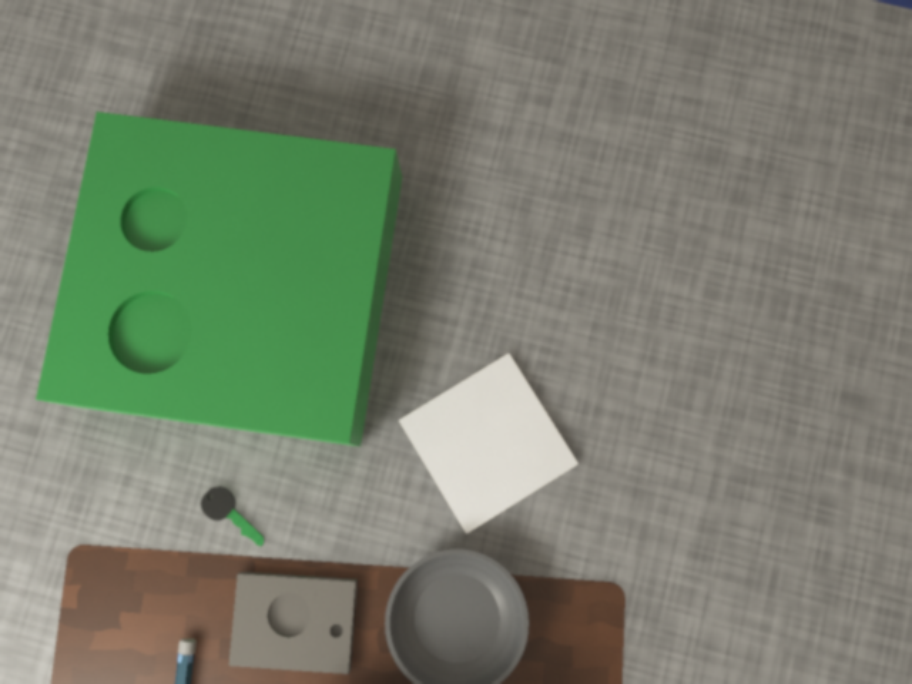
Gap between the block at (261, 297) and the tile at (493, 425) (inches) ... 0.9
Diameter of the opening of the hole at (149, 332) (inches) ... 2.0
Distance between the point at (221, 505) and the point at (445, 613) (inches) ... 6.3
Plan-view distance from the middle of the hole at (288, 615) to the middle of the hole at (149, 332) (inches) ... 7.5
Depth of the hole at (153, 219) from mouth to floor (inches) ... 0.3
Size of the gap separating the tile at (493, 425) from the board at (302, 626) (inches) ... 2.9
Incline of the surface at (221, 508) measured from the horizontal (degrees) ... 1
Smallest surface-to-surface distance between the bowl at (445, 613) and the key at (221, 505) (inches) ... 3.6
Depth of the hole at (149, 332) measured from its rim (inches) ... 0.3
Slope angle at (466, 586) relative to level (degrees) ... 0
